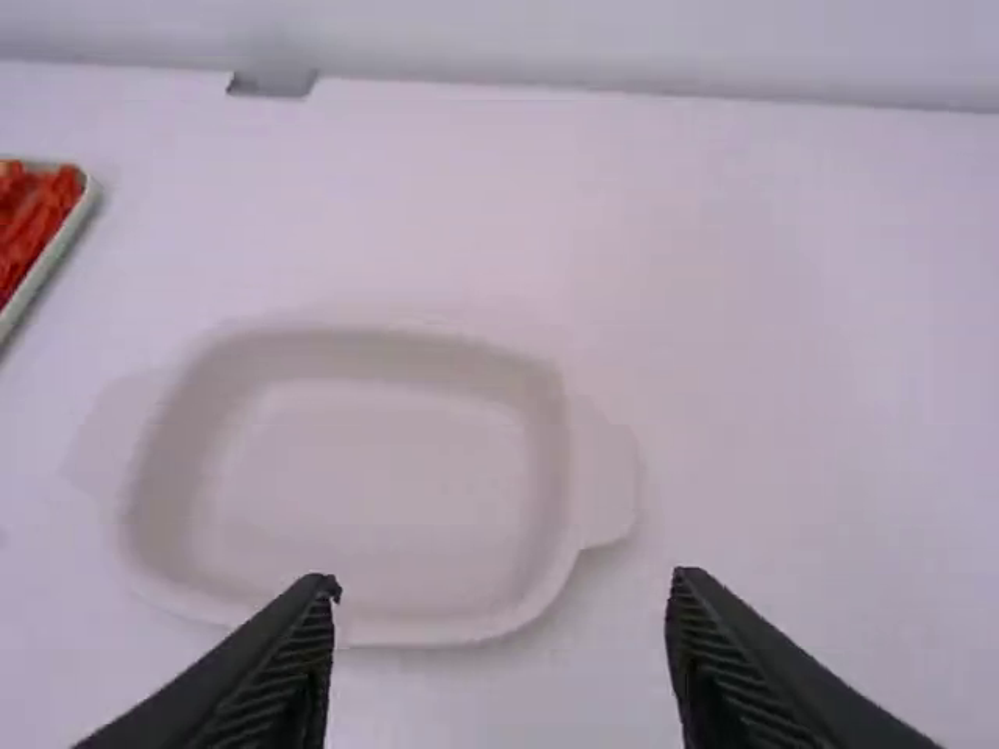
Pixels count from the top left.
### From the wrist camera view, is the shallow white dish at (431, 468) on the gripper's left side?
yes

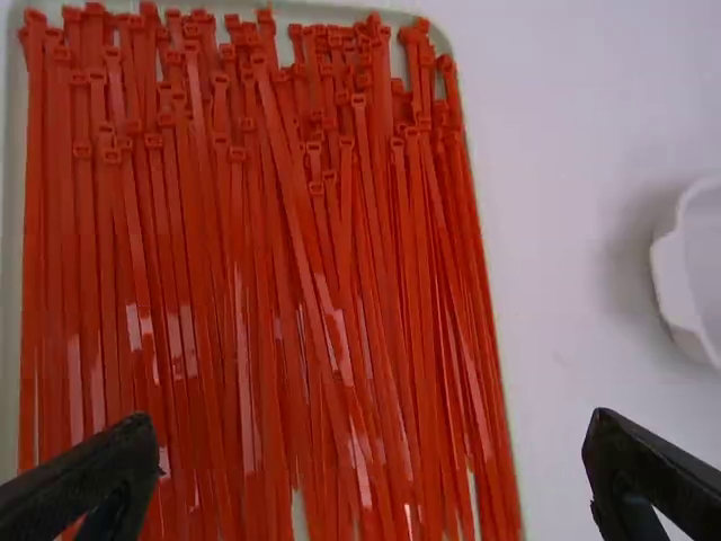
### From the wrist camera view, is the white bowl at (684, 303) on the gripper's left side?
no

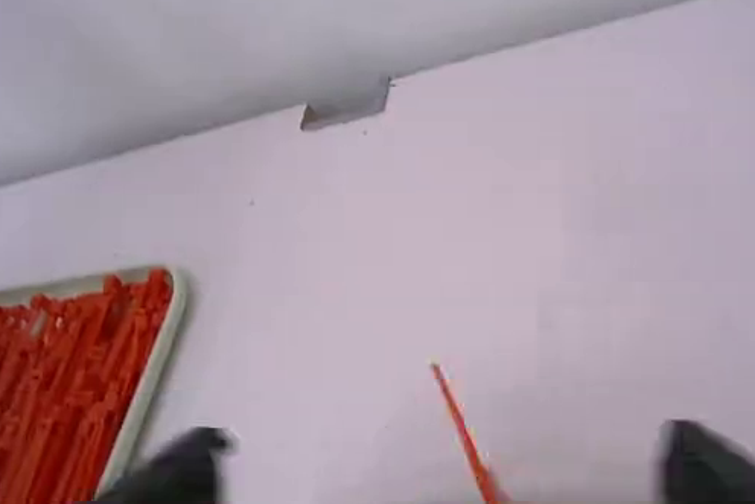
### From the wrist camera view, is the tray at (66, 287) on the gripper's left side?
yes

